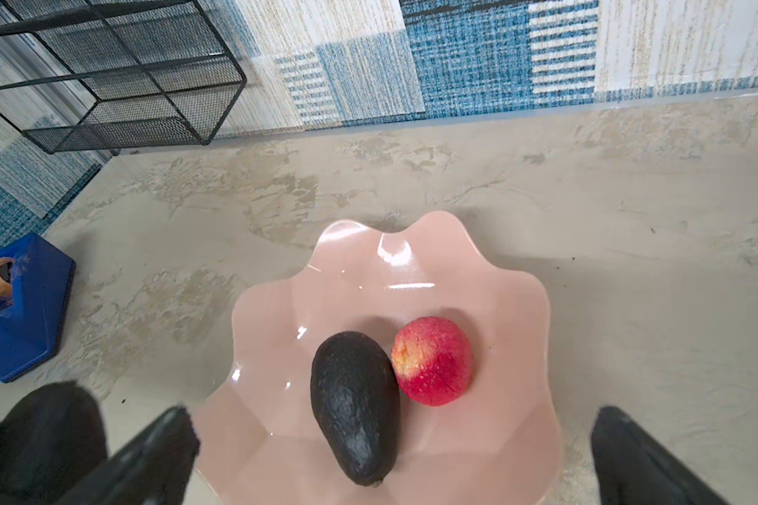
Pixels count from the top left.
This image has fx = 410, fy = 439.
Side to side, the width of the small red apple is about 5.6 cm.
The distance from the camera to the small red apple is 28.7 cm.
Straight-line distance, the fruit bowl at (478, 463) to the small red apple at (429, 350): 7.1 cm.
The distance between the lens and the fruit bowl is 26.0 cm.
